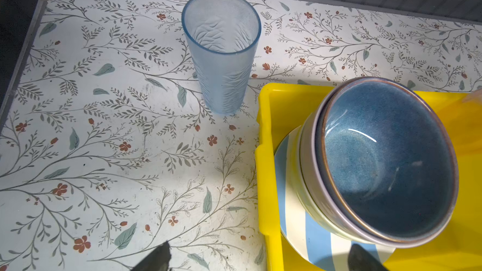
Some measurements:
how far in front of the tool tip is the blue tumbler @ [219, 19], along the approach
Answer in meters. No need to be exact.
About 0.21 meters
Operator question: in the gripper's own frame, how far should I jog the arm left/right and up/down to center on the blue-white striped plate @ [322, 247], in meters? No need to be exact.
Right 0.09 meters / down 0.12 meters
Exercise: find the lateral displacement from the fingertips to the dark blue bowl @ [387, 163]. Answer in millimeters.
Right 159 millimeters
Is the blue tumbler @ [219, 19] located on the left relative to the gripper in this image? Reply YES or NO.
YES
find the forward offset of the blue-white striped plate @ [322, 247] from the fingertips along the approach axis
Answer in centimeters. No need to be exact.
About 9 centimeters
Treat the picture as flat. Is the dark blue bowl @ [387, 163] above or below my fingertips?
Above
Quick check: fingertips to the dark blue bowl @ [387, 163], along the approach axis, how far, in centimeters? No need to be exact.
About 13 centimeters
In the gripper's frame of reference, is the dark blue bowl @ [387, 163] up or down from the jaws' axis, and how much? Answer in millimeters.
Down 24 millimeters
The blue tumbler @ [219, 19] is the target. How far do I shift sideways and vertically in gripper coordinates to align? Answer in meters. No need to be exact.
Left 0.04 meters / up 0.12 meters
